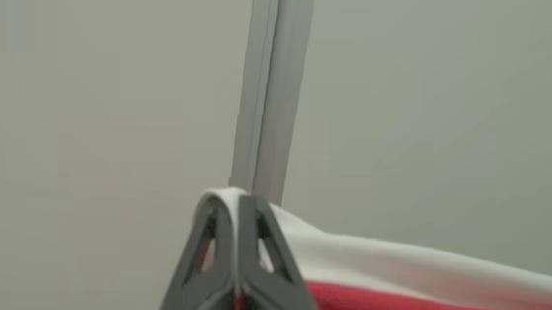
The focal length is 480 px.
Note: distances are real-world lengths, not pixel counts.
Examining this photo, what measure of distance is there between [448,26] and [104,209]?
1.299ft

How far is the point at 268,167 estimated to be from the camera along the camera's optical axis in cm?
46.6

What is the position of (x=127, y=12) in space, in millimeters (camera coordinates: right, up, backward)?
(-110, 105, -348)

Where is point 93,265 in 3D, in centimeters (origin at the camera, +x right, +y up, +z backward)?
(-15.1, -9.2, -39.2)

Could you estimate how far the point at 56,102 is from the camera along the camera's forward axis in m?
0.340

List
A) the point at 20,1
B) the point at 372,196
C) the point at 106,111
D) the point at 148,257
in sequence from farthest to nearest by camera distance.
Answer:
1. the point at 372,196
2. the point at 148,257
3. the point at 106,111
4. the point at 20,1

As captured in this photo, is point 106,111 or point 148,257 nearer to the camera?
point 106,111

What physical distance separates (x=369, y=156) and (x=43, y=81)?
1.089 ft

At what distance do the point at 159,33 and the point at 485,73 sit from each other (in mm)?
395

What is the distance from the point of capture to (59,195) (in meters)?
0.360

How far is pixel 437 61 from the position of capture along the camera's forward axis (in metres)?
0.531

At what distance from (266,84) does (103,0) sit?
157 mm

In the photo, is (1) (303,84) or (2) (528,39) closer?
(1) (303,84)

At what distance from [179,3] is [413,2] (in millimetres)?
248

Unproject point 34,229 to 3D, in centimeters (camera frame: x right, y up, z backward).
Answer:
(-18.4, -5.7, -35.8)

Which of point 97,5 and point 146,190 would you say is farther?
point 146,190

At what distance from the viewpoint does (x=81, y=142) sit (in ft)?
1.175

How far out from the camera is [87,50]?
1.120 ft

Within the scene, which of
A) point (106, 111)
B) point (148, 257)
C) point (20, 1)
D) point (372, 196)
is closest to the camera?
point (20, 1)

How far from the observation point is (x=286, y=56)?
435mm

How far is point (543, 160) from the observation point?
0.684 meters

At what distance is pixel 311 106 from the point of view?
18.42 inches

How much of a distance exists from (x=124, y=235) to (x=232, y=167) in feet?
0.361
